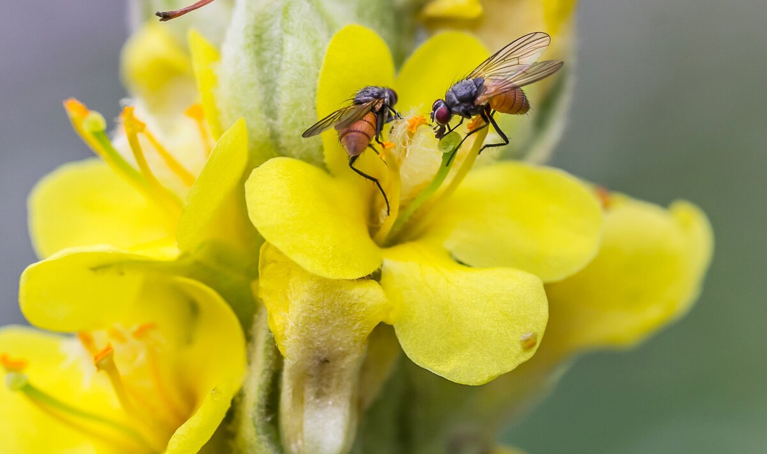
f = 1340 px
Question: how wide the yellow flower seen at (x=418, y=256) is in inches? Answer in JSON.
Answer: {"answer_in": 0.8}

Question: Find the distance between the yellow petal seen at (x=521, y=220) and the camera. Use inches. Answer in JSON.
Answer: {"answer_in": 3.1}

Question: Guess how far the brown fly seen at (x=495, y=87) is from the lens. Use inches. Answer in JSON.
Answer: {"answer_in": 2.9}

